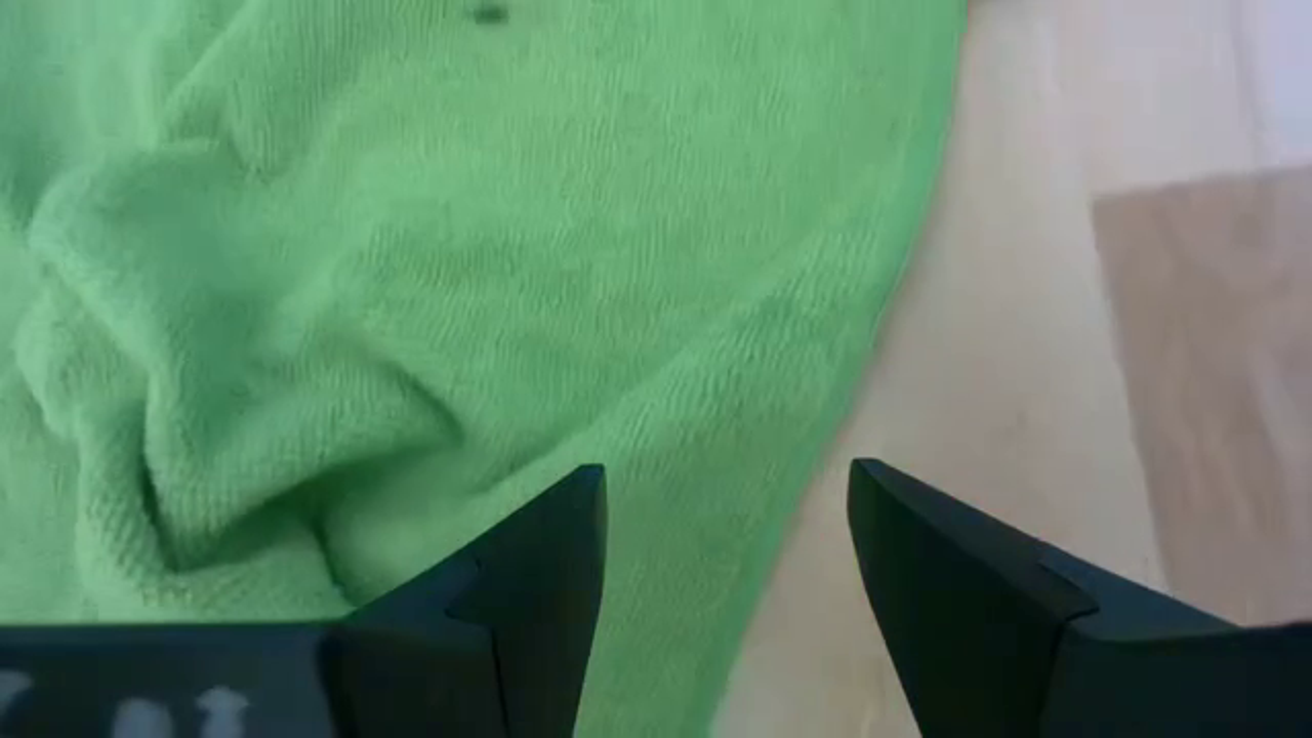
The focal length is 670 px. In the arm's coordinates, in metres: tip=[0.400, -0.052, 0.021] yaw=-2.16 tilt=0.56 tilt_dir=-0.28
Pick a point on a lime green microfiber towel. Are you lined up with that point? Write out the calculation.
Lime green microfiber towel: at (443, 247)
Spot straight below the gripper: (736, 493)
Error right in the picture ~ -0.065 m
Error up in the picture ~ 0.056 m
Picture right, in the arm's axes = (cos(yaw), sin(yaw)) = (cos(-2.16), sin(-2.16)) = (-0.556, -0.831)
Picture up, in the arm's axes = (-sin(yaw), cos(yaw)) = (0.831, -0.556)
Move = error right * picture right + error up * picture up = -0.065 * (-0.556, -0.831) + 0.056 * (0.831, -0.556) = (0.083, 0.023) m
Target = tip + move = (0.400, -0.052) + (0.083, 0.023) = (0.483, -0.029) m
Distance to move = sqrt(0.083**2 + 0.023**2) = 0.086 m
Lined up (within 0.02 m)? 0.086 >= 0.02, so no
